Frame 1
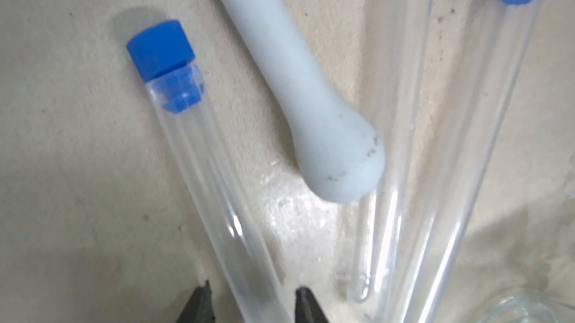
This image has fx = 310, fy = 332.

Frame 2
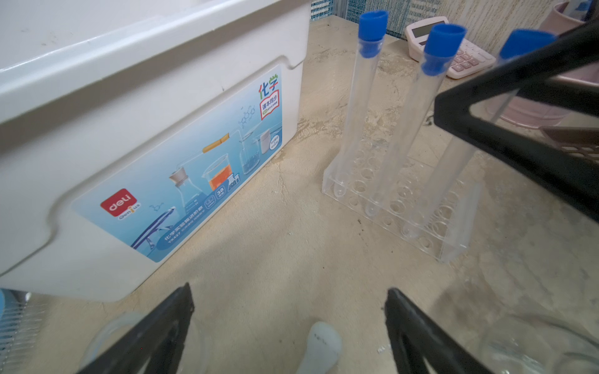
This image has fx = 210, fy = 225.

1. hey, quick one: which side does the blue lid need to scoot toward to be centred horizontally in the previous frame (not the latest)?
right
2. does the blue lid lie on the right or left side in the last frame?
right
